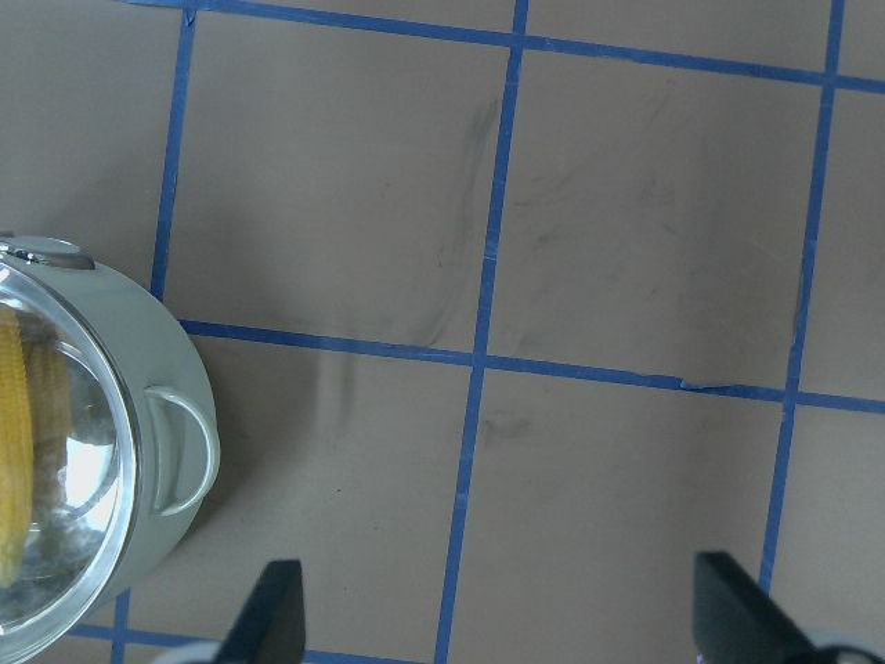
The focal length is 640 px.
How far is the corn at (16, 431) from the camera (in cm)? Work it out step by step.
Real span ≈ 16.0 cm
Opposite edges: (16, 320), (16, 580)
Span in pixels = 580 - 320 = 260 px
Distance from the camera = focal length * real span / span in pixels = 640 * 16.0 / 260 = 39.4 cm
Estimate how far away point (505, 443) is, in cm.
48.3
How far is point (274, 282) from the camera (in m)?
0.477
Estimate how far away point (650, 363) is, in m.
0.483
